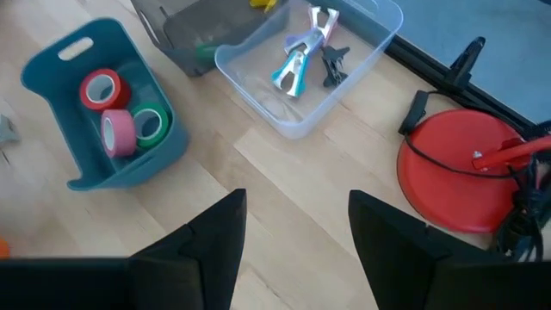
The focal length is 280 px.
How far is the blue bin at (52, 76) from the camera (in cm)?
36.2
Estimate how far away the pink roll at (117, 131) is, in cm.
35.9
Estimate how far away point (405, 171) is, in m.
0.333
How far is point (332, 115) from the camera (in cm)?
37.9
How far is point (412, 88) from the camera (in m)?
0.377
